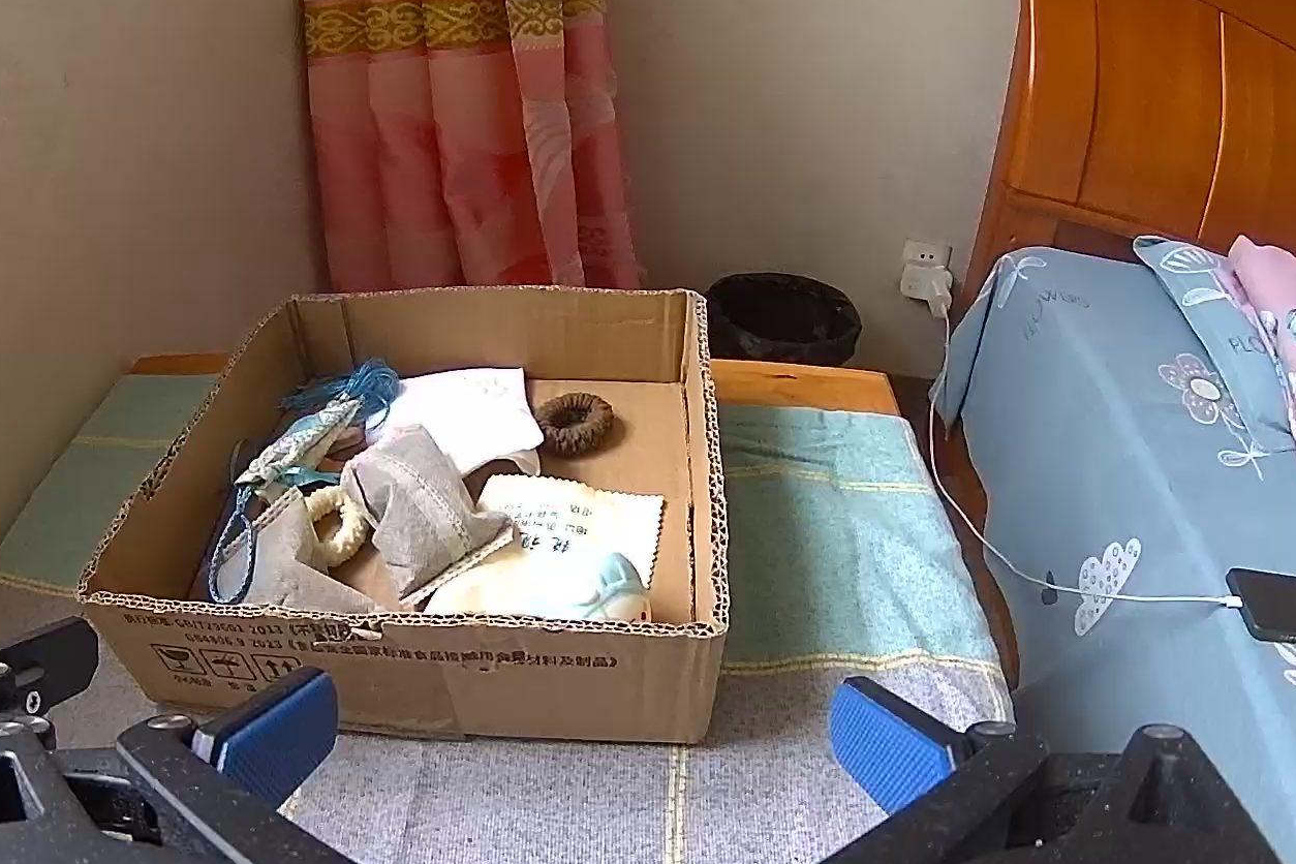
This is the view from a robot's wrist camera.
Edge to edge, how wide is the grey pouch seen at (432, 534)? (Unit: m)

0.049 meters

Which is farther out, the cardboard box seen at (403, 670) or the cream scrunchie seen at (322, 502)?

the cream scrunchie

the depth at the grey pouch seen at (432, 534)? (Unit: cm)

33.0 centimeters

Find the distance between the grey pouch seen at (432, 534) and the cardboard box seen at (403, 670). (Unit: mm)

79 millimeters

